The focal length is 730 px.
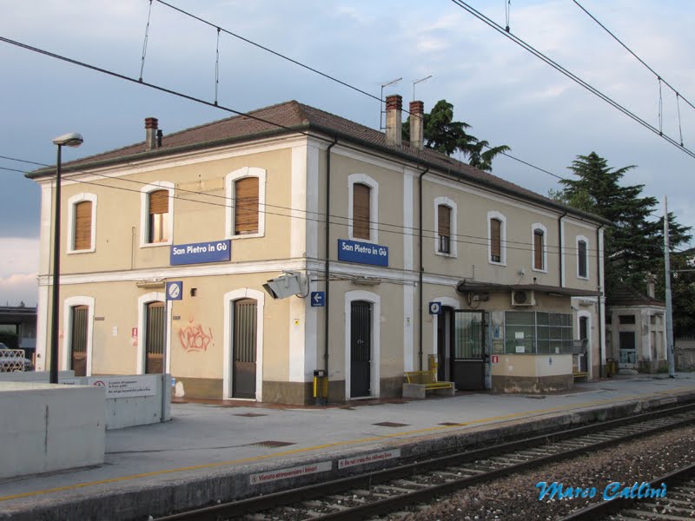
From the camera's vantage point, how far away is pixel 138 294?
22.0 m

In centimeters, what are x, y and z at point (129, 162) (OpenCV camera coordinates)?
(-671, -300, 2256)

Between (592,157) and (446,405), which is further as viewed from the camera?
(592,157)

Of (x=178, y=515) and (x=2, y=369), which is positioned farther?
(x=2, y=369)

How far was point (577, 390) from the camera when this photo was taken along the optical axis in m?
24.5

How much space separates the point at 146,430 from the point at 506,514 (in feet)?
25.0

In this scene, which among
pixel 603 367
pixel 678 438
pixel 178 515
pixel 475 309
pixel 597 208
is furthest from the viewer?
pixel 597 208

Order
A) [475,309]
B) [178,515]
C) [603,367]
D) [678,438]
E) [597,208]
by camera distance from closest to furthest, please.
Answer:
1. [178,515]
2. [678,438]
3. [475,309]
4. [603,367]
5. [597,208]

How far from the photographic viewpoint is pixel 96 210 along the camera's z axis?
76.8ft

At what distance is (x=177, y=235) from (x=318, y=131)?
5.55m

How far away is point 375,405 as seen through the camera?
18.5 meters

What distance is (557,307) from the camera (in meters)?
24.4

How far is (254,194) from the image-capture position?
19.8 metres

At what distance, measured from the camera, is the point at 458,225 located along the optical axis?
24062 mm

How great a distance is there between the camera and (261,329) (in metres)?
19.1

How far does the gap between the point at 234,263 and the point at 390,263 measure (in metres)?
4.49

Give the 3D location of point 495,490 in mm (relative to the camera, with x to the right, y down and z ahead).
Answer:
(1912, 2966, 9484)

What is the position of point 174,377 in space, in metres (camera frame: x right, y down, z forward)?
(-4.91, 3.31, 20.80)

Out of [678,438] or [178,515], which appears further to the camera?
[678,438]

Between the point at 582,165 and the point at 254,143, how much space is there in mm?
38636

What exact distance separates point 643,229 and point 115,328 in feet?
134

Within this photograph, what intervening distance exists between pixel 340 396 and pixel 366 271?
352 centimetres

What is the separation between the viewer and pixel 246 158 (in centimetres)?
1998
